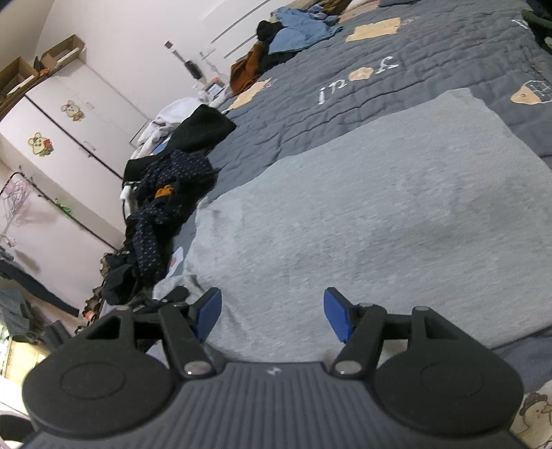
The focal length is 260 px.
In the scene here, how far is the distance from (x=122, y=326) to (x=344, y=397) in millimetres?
70

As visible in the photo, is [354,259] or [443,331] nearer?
[443,331]

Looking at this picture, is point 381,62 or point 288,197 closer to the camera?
point 288,197

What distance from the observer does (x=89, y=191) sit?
167.2 centimetres

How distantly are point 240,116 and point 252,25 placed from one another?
47.23 inches

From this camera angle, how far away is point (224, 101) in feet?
3.545

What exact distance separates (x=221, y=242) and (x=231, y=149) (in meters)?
0.351

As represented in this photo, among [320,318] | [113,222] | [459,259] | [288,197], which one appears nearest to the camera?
[459,259]

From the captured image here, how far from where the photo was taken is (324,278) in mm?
241

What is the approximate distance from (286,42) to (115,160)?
1.764 meters

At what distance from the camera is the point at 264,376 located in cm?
5.2

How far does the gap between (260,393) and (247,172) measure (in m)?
0.476

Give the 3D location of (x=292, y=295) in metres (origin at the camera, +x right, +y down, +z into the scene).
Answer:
(0.019, 0.065, 0.256)

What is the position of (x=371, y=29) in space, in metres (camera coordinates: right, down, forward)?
(0.330, -0.679, 0.615)

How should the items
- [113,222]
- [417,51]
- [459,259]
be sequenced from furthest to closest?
[113,222]
[417,51]
[459,259]

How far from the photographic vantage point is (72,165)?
155.4 cm

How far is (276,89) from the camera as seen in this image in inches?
28.24

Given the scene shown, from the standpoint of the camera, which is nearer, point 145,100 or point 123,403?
point 123,403

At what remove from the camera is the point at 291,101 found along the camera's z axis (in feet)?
1.931

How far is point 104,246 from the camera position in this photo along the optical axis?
2.032m

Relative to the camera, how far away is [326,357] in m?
0.198

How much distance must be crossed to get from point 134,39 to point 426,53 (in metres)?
2.304

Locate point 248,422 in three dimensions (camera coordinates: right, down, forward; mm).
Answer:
(-5, 36, 39)
